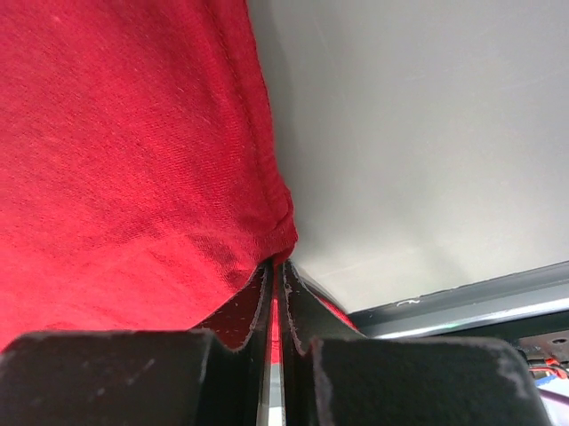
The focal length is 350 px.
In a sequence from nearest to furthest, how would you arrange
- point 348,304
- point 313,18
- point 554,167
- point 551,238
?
point 313,18 < point 554,167 < point 551,238 < point 348,304

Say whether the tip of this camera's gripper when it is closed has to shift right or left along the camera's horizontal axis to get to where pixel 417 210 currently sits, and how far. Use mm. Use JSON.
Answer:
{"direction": "right", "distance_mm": 50}

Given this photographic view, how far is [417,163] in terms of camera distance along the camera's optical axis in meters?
0.10

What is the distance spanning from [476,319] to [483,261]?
6.1cm

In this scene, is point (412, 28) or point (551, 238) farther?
point (551, 238)

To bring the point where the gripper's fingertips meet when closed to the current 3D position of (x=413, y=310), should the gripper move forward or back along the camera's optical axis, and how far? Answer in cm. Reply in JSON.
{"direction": "forward", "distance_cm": 4.2}

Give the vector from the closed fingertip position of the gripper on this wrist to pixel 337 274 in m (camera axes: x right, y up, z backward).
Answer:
(0.028, -0.007, -0.009)

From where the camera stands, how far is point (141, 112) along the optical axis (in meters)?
0.09

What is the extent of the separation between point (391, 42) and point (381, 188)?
0.158ft

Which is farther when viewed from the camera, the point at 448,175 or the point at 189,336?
the point at 448,175

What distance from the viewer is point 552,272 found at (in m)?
0.16

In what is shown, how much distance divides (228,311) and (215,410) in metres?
0.06

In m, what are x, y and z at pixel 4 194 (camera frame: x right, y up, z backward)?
(-0.092, 0.007, -0.113)

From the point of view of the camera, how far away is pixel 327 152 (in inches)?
4.04

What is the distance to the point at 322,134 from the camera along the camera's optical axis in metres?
0.10

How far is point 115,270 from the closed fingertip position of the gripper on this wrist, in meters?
0.07

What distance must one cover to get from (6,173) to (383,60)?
0.11 metres

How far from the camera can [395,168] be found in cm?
10.7

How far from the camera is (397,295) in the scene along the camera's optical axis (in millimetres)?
173

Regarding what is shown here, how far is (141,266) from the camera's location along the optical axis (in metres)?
0.15

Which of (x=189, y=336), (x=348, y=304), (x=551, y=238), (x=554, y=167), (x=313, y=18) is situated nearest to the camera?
(x=189, y=336)

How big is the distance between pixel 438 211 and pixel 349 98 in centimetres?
5.8

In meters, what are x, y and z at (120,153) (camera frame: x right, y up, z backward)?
(-0.046, 0.018, -0.098)

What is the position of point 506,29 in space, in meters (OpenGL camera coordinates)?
(0.048, 0.040, -0.074)

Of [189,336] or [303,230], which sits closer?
[189,336]

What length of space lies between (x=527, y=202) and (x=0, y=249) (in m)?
0.20

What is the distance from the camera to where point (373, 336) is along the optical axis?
0.678 ft
